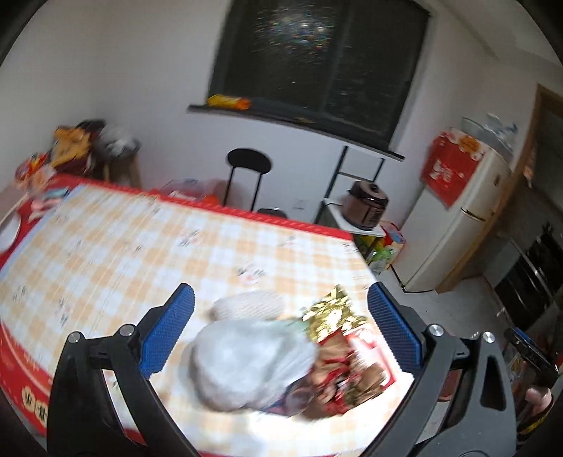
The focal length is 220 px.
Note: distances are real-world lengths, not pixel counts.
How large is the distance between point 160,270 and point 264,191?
117.0 cm

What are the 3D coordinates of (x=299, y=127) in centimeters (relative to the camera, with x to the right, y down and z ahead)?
(11.1, -62.4, 128.3)

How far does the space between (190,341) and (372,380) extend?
0.31 metres

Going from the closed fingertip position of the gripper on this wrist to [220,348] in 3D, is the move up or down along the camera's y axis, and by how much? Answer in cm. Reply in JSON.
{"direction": "down", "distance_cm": 11.3}

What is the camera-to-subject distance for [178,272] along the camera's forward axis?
1.428 feet

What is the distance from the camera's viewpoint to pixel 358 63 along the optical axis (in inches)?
45.07

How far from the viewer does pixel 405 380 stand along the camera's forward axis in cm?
30.0

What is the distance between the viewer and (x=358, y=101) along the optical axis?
1.34 meters

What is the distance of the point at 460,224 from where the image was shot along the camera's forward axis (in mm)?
1156

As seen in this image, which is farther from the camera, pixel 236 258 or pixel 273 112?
pixel 273 112

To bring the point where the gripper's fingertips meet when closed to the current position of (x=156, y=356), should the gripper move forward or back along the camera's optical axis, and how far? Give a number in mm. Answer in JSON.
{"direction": "back", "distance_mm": 68}

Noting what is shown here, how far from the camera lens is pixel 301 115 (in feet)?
4.39

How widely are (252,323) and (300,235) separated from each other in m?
0.43

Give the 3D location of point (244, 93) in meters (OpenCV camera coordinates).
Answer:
(-0.243, -0.846, 1.195)

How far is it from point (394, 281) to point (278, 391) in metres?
1.83

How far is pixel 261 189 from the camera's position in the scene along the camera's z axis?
1525mm

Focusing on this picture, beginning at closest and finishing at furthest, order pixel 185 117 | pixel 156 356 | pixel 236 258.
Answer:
pixel 156 356, pixel 236 258, pixel 185 117

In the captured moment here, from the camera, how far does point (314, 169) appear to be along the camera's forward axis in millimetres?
1484

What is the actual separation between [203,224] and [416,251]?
5.453 ft

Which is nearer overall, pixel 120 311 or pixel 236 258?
pixel 120 311

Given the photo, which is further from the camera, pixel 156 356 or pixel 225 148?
pixel 225 148

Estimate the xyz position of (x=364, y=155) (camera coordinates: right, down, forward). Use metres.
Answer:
(0.605, -0.515, 1.454)

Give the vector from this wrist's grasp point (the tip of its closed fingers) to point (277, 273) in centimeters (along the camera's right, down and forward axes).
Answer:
(-1.1, 8.1, 38.4)

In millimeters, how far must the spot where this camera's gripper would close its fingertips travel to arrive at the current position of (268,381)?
166

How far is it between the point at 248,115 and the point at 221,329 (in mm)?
1243

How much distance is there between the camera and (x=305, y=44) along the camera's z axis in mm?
1030

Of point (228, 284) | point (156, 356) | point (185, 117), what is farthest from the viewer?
point (185, 117)
